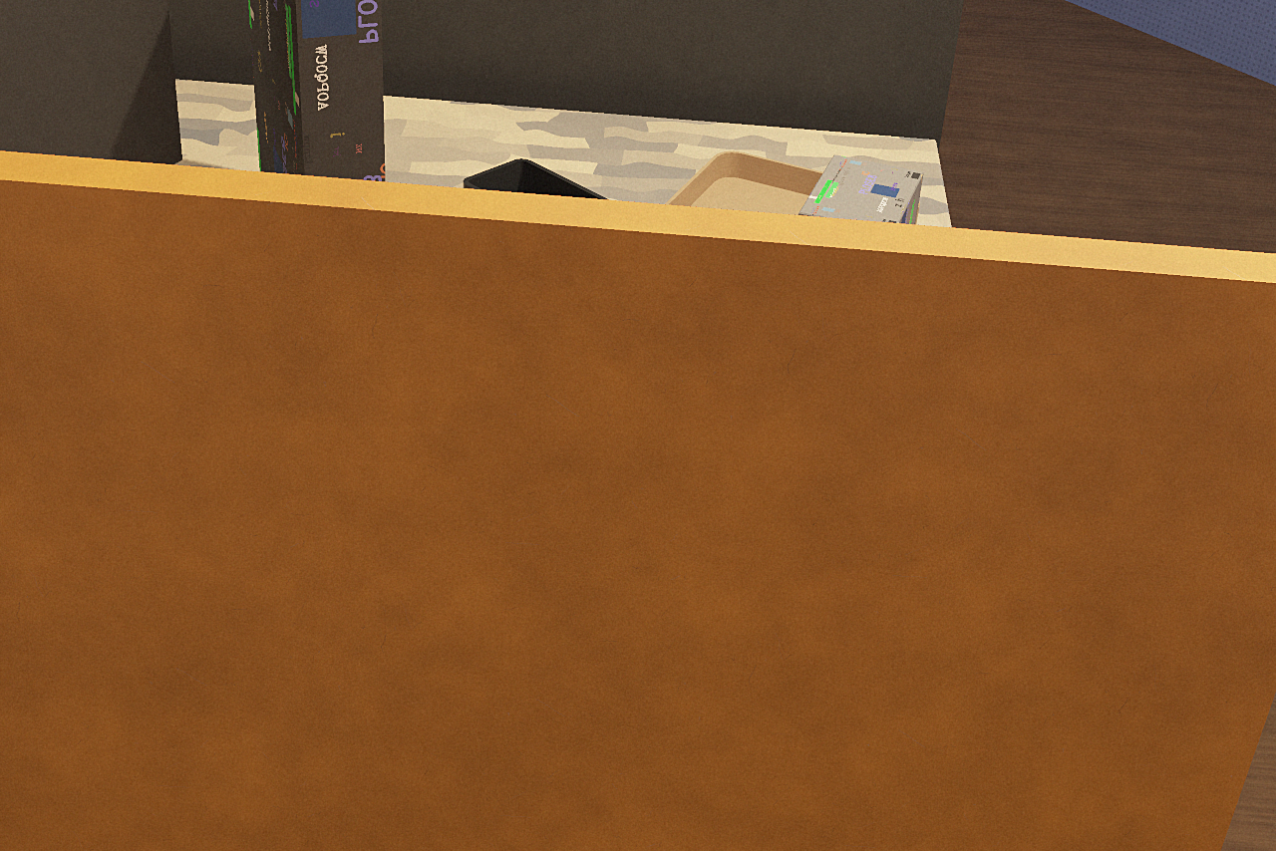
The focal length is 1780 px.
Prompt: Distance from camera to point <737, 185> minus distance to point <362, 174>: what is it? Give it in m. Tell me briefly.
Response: Roughly 0.25 m farther from the camera.

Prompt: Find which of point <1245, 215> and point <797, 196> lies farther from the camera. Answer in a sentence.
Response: That would be point <1245, 215>.

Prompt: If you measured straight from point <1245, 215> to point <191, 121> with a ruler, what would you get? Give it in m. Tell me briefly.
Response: Somewhere around 2.60 m.

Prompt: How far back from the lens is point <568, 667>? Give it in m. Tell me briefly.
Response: Roughly 0.66 m.

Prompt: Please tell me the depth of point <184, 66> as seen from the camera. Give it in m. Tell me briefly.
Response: Around 1.66 m.

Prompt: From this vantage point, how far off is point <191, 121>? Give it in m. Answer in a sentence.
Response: Point <191, 121> sits about 1.55 m away.

